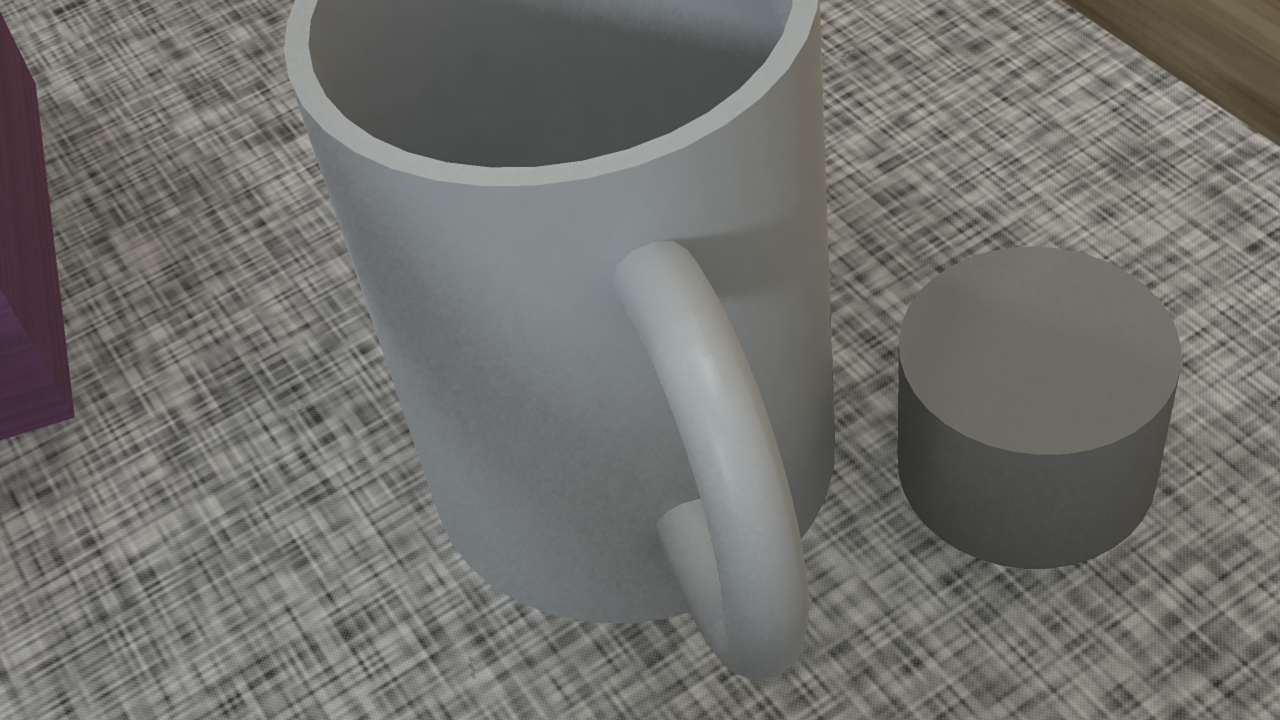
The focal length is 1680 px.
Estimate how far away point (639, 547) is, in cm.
23.7
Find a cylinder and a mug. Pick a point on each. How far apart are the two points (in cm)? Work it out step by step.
Cylinder: pixel (1034, 405), depth ≈ 23.5 cm
Mug: pixel (563, 273), depth ≈ 19.4 cm
Gap in the image plane ≈ 6.6 cm
Depth gap = 23.5 - 19.4 = 4.1 cm
Distance = sqrt(gap in the image plane^2 + depth gap^2) = sqrt(6.6^2 + 4.1^2) = 7.8 cm
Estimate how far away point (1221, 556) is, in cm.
24.8
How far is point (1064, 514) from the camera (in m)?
0.239
